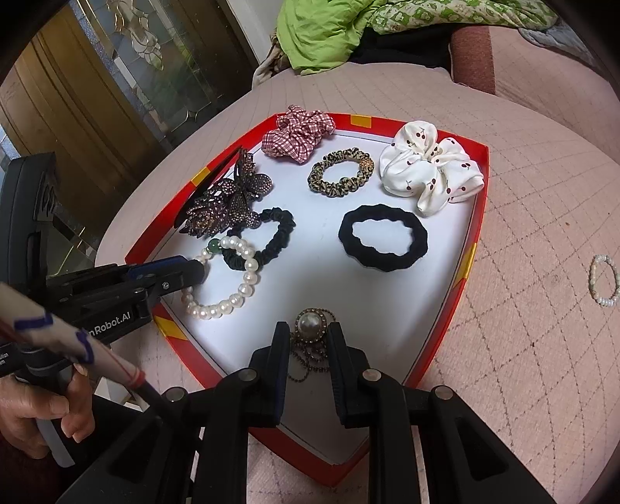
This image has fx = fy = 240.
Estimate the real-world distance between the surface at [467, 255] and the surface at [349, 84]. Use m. Close to 0.429 meters.
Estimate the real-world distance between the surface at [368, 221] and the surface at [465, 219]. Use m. Close to 0.076 meters.
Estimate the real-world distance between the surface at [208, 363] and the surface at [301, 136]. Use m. Close to 0.219 meters.
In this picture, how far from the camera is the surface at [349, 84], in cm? Around 35.7 centimeters.
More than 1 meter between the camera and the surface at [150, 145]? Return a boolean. false
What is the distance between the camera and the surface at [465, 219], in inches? 5.7 inches from the camera.
